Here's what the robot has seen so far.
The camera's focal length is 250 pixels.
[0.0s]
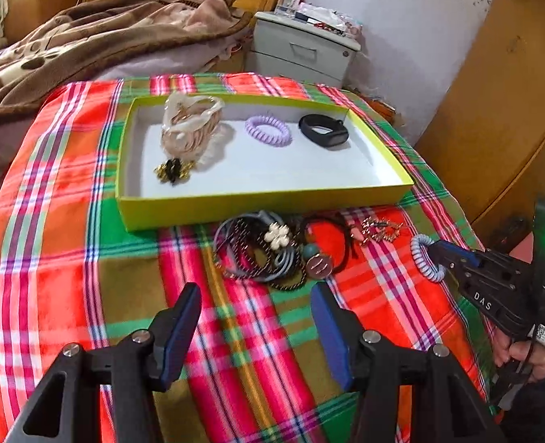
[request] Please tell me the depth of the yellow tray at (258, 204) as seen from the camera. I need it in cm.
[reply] Approximately 18 cm.
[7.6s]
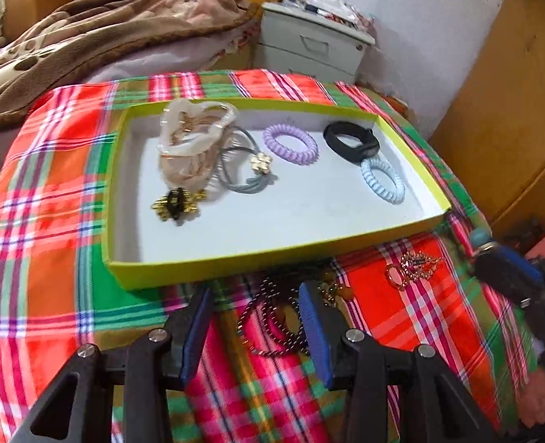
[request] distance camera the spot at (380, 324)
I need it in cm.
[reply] About 15 cm.
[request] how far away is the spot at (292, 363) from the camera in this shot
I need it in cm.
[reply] Depth: 12 cm.
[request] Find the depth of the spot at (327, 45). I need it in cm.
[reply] 69 cm from the camera.
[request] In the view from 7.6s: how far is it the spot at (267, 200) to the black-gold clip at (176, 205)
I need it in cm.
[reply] Around 7 cm.
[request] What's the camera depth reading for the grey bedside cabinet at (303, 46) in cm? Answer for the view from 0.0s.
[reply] About 74 cm from the camera.
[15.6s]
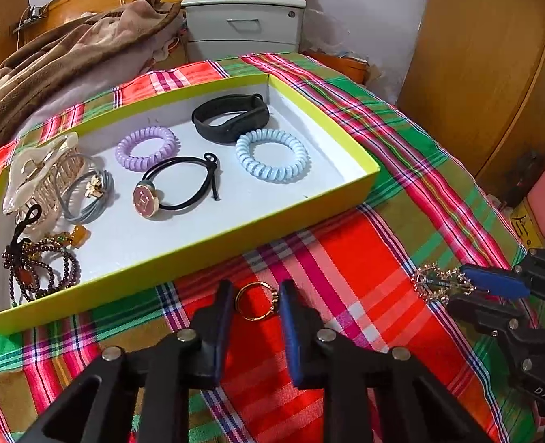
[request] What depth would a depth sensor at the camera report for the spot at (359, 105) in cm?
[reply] 25 cm from the camera.
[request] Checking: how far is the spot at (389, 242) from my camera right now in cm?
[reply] It's about 15 cm away.
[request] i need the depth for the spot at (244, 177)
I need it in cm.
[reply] About 17 cm.
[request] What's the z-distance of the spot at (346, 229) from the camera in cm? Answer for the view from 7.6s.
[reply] Approximately 19 cm.
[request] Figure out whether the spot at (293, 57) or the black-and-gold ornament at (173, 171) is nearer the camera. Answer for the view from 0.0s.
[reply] That's the black-and-gold ornament at (173, 171).
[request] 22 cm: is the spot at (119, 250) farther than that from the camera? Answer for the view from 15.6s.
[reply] No
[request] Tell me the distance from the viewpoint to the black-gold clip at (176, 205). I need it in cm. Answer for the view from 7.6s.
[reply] Close to 15 cm.
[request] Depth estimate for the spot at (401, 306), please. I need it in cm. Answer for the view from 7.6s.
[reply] I'd estimate 16 cm.
